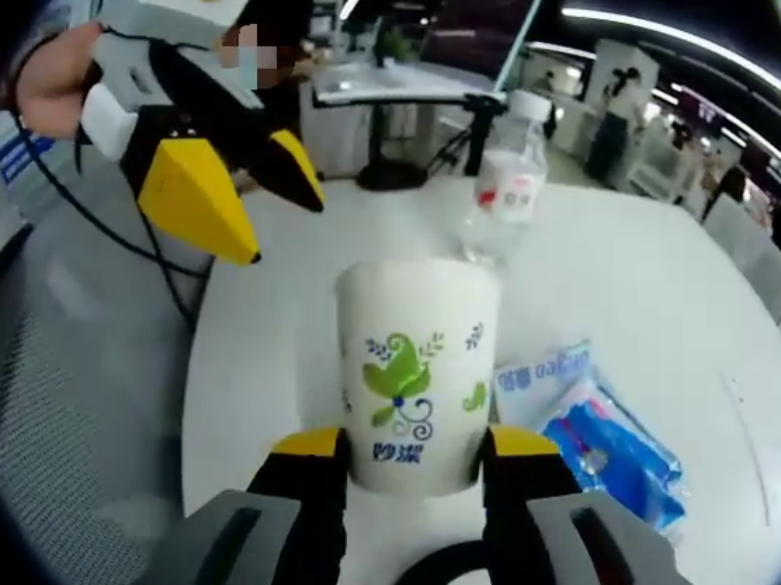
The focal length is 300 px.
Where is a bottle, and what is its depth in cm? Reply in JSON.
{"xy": [514, 166], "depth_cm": 21.7}
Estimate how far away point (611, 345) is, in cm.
24.2
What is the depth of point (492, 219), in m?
0.26
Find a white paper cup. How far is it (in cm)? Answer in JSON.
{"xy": [417, 320], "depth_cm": 9.4}
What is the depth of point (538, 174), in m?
0.22
